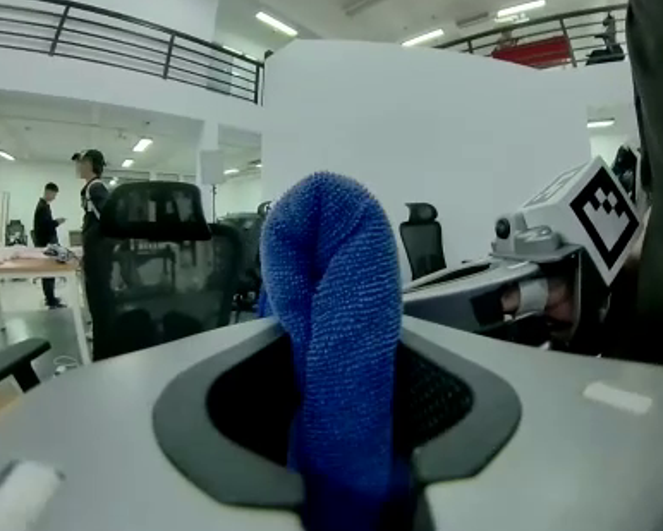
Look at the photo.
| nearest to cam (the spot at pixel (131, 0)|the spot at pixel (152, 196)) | spot at pixel (152, 196) |
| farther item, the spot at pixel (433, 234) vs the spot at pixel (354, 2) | spot at pixel (354, 2) |
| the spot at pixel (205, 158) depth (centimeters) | 251 |
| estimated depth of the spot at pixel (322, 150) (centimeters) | 281 |
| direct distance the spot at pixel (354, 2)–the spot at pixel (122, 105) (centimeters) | 508 |
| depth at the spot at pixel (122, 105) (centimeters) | 217 |
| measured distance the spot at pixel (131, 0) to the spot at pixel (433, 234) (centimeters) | 471 |
